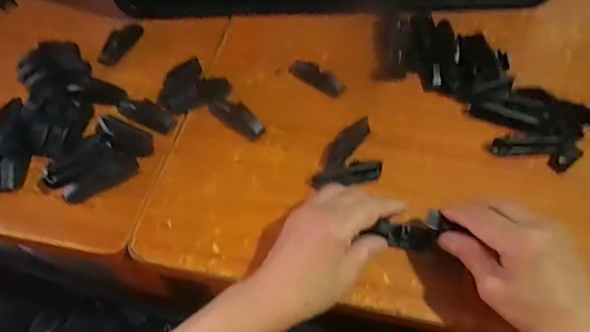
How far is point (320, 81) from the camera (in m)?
0.482
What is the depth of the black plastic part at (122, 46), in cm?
52.5
